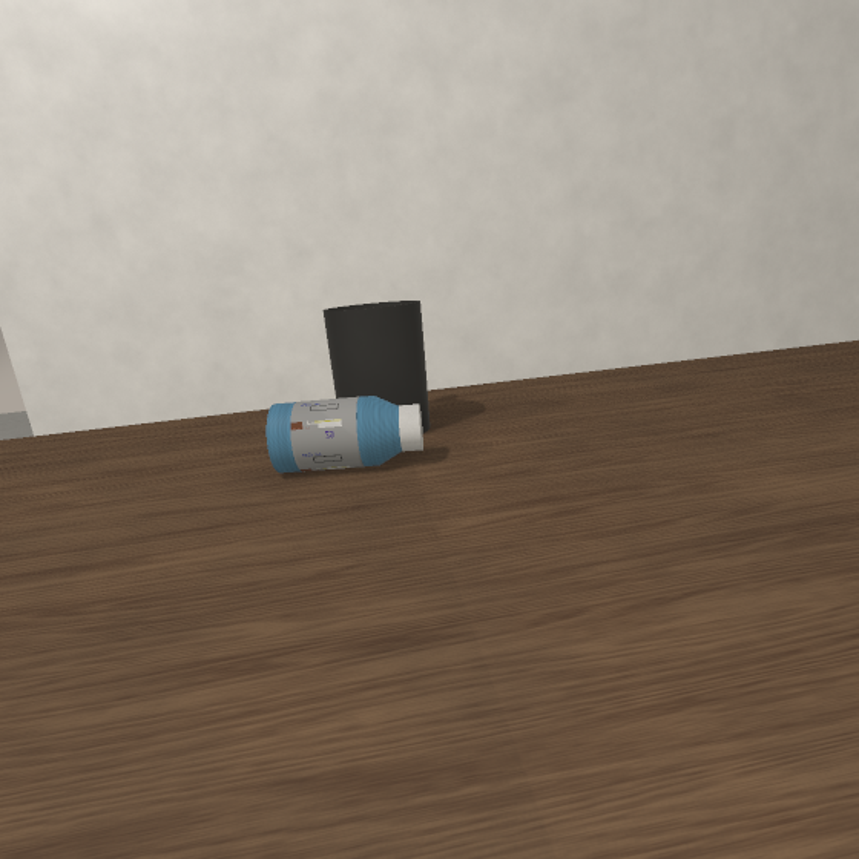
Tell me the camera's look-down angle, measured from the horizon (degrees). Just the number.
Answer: 16
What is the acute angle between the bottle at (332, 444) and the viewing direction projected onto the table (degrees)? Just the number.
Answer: 88
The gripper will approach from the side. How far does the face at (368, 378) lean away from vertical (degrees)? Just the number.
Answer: 1
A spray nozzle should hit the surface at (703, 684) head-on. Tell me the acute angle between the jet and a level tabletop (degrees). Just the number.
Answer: 90
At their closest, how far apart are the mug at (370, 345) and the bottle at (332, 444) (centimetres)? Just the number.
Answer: 2.0
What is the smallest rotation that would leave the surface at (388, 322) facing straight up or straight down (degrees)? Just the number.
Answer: 90
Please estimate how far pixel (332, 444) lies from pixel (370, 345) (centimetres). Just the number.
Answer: 8.5
